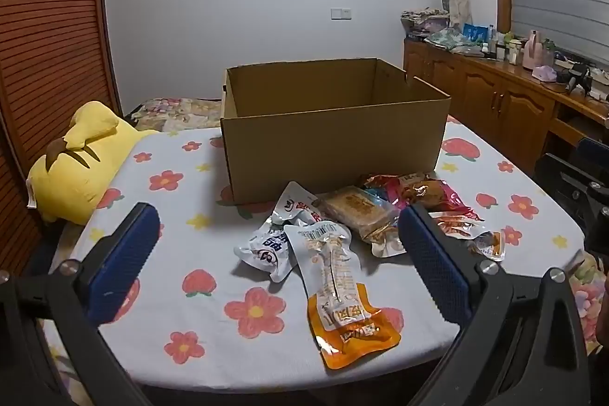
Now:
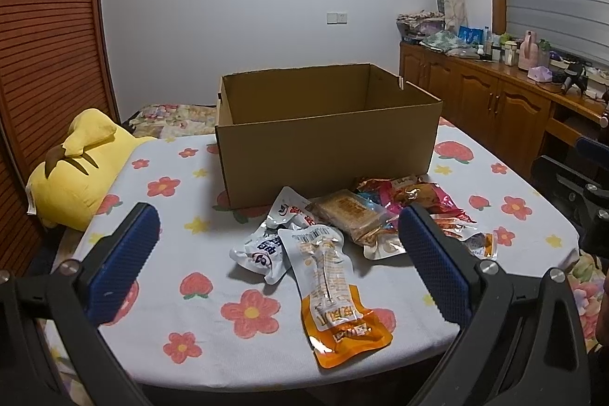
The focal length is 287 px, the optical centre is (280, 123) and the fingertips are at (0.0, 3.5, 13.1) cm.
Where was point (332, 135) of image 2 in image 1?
[339, 129]
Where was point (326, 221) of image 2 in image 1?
[333, 217]
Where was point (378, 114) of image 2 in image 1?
[385, 109]
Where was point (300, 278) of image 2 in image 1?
[307, 276]
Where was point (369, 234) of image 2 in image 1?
[377, 231]
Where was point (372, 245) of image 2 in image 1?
[380, 242]
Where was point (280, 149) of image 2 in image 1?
[287, 143]
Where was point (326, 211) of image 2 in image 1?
[333, 207]
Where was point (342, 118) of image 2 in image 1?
[348, 112]
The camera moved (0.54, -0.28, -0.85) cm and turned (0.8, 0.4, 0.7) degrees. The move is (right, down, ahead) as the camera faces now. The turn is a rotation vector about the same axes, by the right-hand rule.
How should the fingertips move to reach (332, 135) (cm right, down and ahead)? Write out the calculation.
Same point in image 1: (339, 129)
Lens distortion: small
Corrected for the turn = (339, 129) rotated by (-0.8, -0.4, -0.7) degrees = (337, 132)
Parallax in x = 337 - 332 = 5 px, too small to triangulate
Estimated depth ≈ 33.4 cm
Right of the camera ≈ 6.2 cm
Down from the camera ≈ 1.5 cm
From the fingertips = (right, down, depth) - fingertips = (6.2, 1.5, 33.4) - (0.0, 3.5, 13.1) = (6.2, -2.0, 20.3) cm
Would closing now pinch that exact spot? no
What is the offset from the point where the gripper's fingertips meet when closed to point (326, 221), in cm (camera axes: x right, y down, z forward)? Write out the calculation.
Same point in image 1: (333, 217)
Lens distortion: small
Corrected for the turn = (333, 217) rotated by (-0.8, -0.4, -0.7) degrees = (332, 221)
Parallax in x = 332 - 326 = 6 px, too small to triangulate
Estimated depth ≈ 31.8 cm
Right of the camera ≈ 5.4 cm
Down from the camera ≈ 11.5 cm
From the fingertips = (right, down, depth) - fingertips = (5.4, 11.5, 31.8) - (0.0, 3.5, 13.1) = (5.4, 8.0, 18.7) cm
Would closing now pinch that exact spot? no
